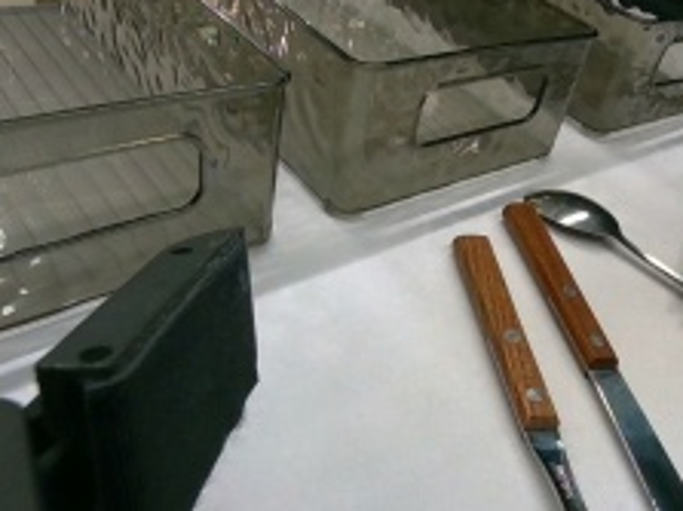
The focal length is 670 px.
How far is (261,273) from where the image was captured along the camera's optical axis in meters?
0.271

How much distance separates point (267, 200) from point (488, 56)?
11.4cm

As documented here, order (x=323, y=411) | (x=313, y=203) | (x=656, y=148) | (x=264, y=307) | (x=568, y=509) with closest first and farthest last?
(x=568, y=509) → (x=323, y=411) → (x=264, y=307) → (x=313, y=203) → (x=656, y=148)

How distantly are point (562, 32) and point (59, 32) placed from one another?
28.4 cm

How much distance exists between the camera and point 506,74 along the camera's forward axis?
0.299m

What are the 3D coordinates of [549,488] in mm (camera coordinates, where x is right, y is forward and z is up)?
(67, 209, -75)

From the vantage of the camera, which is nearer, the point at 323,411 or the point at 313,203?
the point at 323,411

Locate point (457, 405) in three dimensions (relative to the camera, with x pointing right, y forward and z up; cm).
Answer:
(4.1, 23.1, -5.2)

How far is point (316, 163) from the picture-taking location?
29.9 cm

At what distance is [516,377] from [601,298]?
0.254 ft

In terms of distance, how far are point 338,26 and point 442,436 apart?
336 millimetres

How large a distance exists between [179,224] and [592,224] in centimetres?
19.2

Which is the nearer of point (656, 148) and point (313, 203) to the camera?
point (313, 203)

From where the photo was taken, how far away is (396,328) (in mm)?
256

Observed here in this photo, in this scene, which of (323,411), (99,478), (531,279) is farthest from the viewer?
(531,279)

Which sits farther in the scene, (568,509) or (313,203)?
(313,203)

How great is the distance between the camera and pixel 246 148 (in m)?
0.244

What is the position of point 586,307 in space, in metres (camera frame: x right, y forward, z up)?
(0.099, 0.260, -0.021)

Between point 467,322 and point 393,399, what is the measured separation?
5.0 centimetres

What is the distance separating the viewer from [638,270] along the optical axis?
0.300 metres

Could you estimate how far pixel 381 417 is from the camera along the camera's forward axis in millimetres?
225

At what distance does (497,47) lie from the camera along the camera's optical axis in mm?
284

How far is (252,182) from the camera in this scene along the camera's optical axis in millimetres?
256
